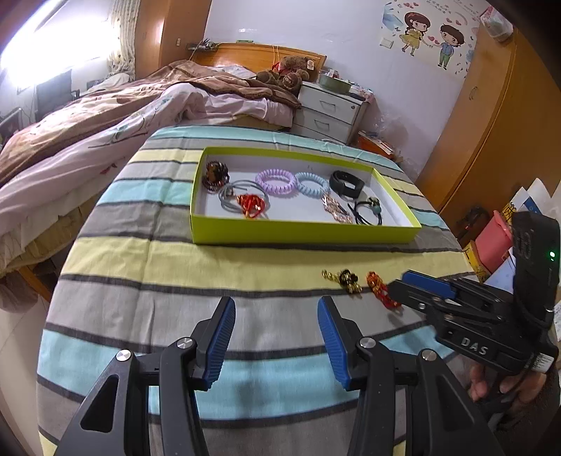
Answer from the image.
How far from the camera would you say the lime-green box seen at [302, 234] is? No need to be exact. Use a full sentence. The estimated depth of the lime-green box seen at [302, 234] from the camera is 207 mm.
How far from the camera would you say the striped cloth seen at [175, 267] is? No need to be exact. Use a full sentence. The estimated depth of the striped cloth seen at [175, 267] from the camera is 170 mm.
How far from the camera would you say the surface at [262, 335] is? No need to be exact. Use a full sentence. The estimated depth of the surface at [262, 335] from the camera is 152 mm.
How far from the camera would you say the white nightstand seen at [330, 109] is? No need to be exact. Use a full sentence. The estimated depth of the white nightstand seen at [330, 109] from the camera is 1099 mm.
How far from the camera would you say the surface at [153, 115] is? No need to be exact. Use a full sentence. The estimated depth of the surface at [153, 115] from the camera is 486 mm.
